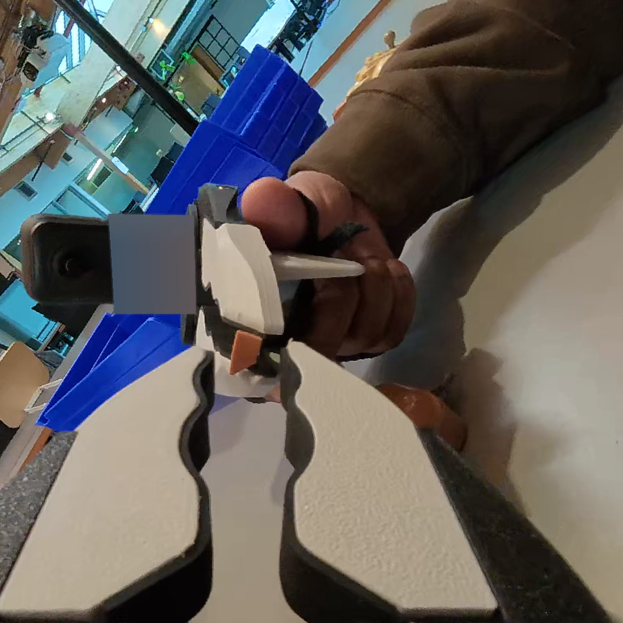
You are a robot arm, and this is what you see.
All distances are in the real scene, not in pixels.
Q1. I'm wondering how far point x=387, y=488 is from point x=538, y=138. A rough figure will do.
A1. 31 cm.

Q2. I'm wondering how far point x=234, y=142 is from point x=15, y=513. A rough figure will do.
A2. 67 cm.

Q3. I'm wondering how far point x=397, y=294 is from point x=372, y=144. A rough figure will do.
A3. 9 cm.

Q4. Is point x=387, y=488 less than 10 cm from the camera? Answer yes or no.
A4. Yes.

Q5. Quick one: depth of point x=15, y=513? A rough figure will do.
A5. 7 cm.

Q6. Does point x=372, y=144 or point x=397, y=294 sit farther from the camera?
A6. Point x=372, y=144.

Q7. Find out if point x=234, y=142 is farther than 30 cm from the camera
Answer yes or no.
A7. Yes.

